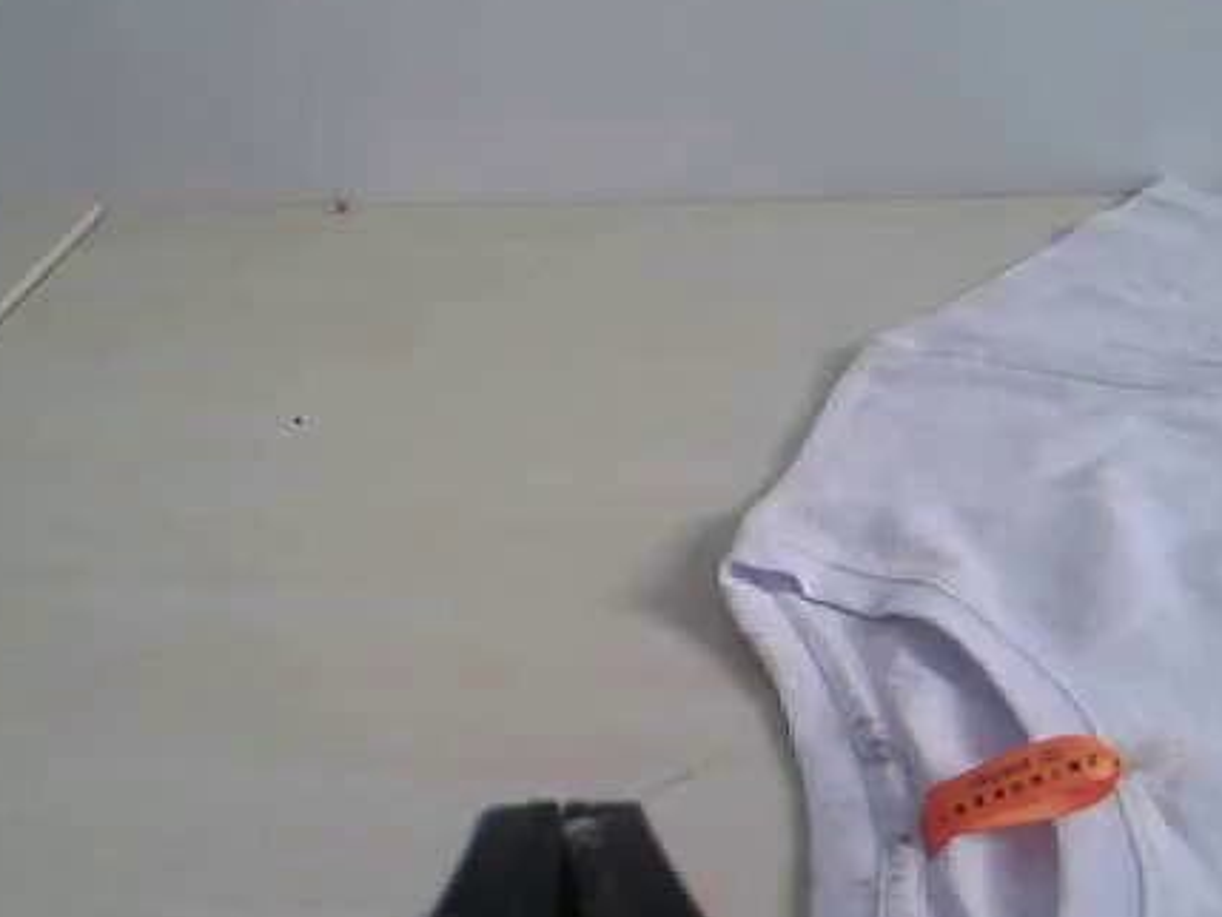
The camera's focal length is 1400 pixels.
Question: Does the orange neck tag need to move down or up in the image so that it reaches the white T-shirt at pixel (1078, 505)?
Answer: Up.

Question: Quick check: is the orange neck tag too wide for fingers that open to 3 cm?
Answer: No.

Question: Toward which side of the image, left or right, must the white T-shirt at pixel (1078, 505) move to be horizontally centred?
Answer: Left.

